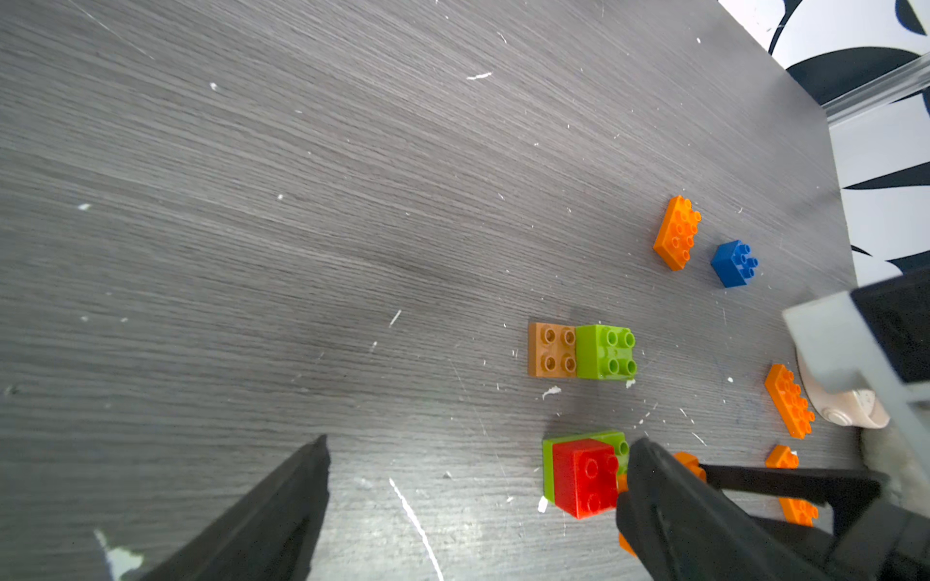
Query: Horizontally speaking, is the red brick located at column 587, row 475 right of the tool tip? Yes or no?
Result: Yes.
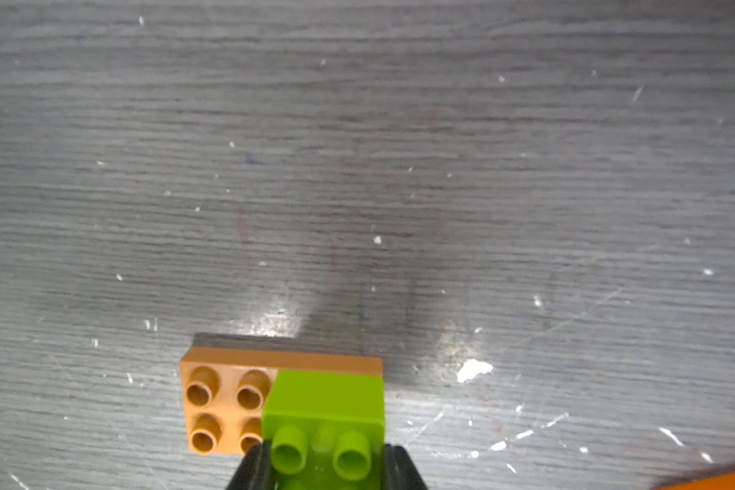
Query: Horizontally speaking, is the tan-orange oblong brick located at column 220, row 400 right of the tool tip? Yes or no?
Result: No.
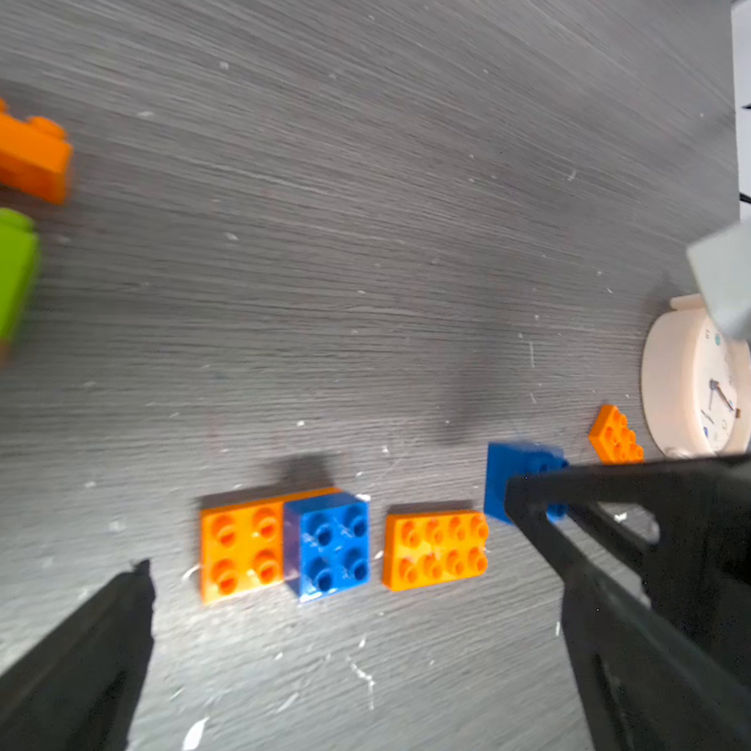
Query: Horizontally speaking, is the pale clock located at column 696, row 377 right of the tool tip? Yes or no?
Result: Yes.
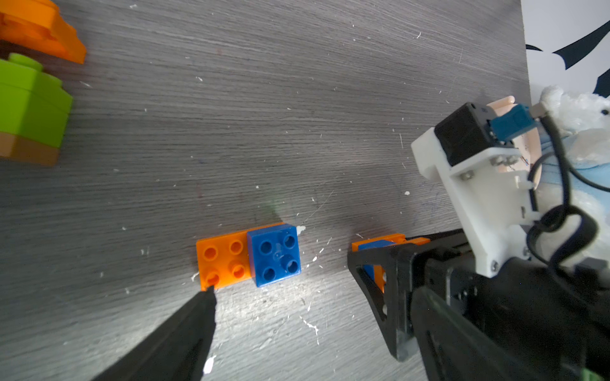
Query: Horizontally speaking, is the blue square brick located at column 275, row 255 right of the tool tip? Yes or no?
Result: No.
